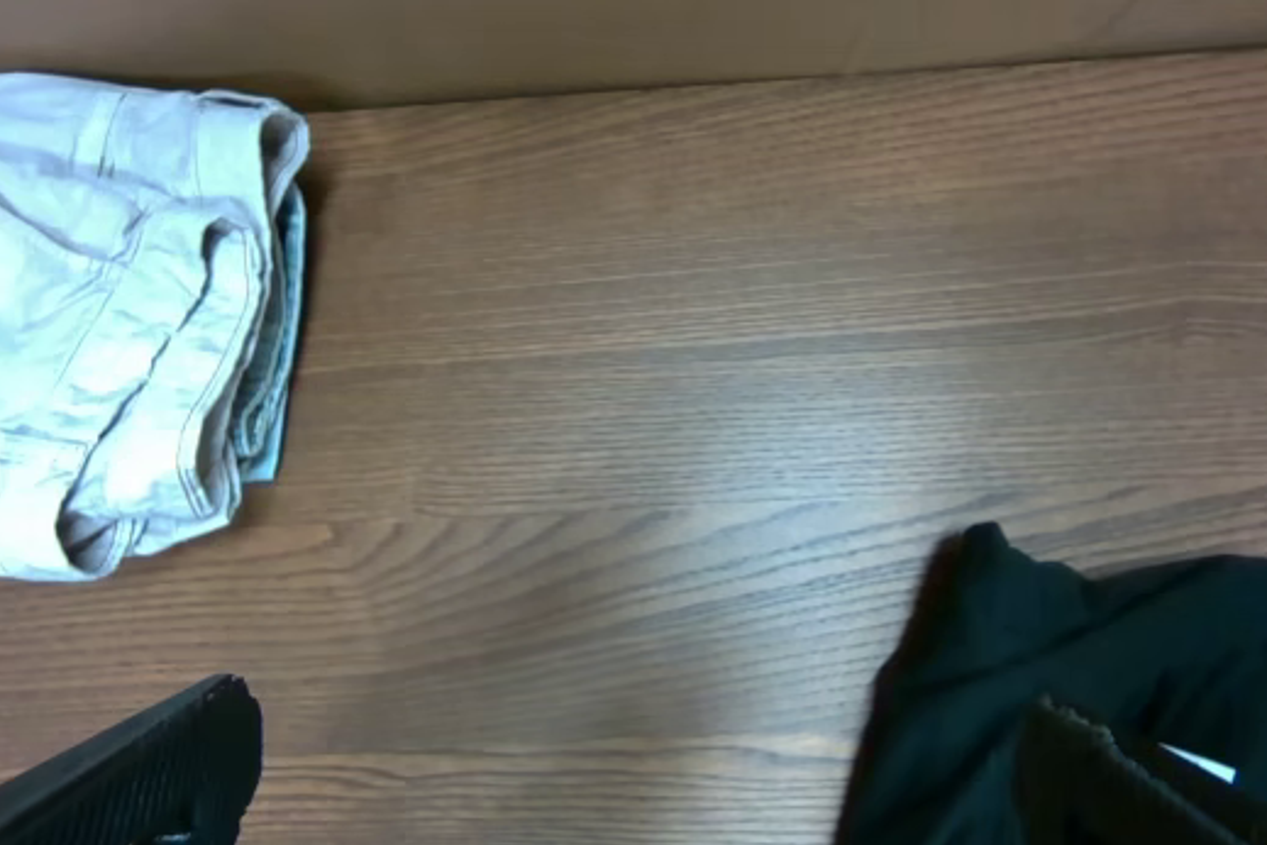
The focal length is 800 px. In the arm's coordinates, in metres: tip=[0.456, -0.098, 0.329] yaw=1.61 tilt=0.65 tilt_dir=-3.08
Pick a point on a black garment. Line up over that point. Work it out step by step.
Black garment: pixel (1173, 645)
Going straight down, the gripper lands at: (651, 627)
Gap right in the picture ≈ 0.257 m
Gap up in the picture ≈ -0.006 m
Picture right, in the arm's axes = (cos(yaw), sin(yaw)) = (cos(1.61), sin(1.61)) = (-0.039, 0.999)
Picture up, in the arm's axes = (-sin(yaw), cos(yaw)) = (-0.999, -0.039)
Move = gap right × picture right + gap up × picture up = 0.257 × (-0.039, 0.999) + (-0.006) × (-0.999, -0.039) = (-0.004, 0.257) m
Goal = tip + move = (0.456, -0.098) + (-0.004, 0.257) = (0.452, 0.159) m
Distance to move = √((-0.004)² + 0.257²) = 0.257 m
Lined up already (within 0.02 m)? 0.257 ≥ 0.02, so no
